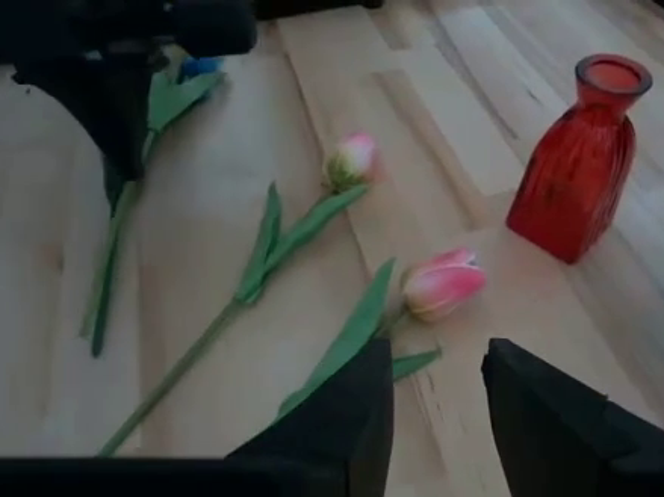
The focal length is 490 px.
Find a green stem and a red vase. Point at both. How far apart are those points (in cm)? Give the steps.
Green stem: pixel (192, 355), depth ≈ 26.8 cm
Red vase: pixel (566, 201), depth ≈ 27.9 cm
Difference across the image ≈ 22.5 cm
Depth difference = 27.9 - 26.8 = 1.1 cm
Total distance = √(difference across the image² + depth difference²) = √(22.5² + 1.1²) = 22.5 cm
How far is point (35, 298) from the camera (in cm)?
29.0
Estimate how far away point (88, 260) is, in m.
0.31
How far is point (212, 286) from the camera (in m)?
0.29
